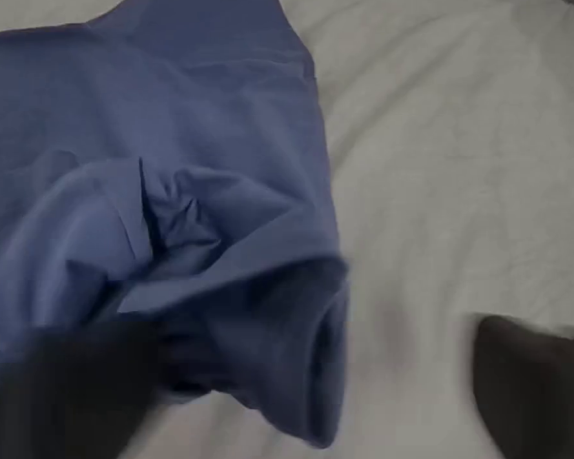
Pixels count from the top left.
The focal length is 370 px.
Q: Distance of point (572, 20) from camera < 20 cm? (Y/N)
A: N
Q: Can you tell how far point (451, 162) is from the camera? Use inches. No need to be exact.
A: 10 in
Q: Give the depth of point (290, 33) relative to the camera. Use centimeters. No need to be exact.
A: 33 cm
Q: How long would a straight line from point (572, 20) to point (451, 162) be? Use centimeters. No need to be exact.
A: 60 cm
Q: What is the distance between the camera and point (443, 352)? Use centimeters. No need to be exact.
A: 19 cm
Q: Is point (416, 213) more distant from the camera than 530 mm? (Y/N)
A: N
